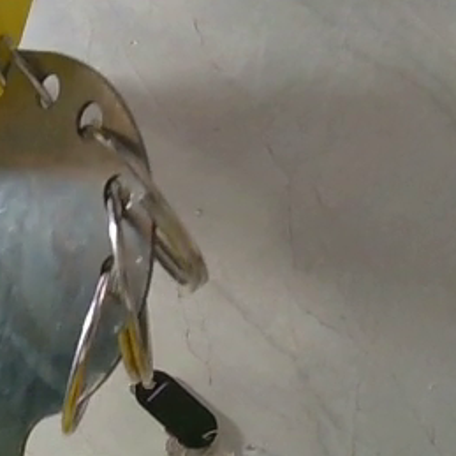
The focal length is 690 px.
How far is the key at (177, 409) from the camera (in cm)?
34.5
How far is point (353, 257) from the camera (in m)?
0.40
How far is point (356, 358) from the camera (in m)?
0.37
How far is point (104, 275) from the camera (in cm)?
7.5
